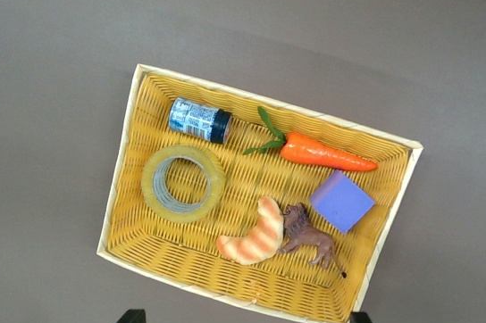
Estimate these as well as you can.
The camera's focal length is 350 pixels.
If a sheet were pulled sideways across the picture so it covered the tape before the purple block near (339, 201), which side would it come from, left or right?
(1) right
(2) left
(2)

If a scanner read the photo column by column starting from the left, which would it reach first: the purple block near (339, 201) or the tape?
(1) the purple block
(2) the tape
(2)

